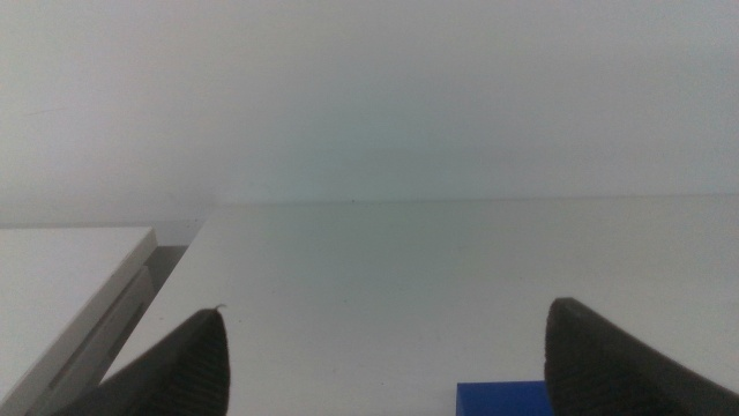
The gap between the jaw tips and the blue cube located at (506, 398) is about 0.210 m.
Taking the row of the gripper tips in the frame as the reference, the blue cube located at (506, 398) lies below it.
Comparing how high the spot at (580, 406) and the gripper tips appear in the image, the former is lower.
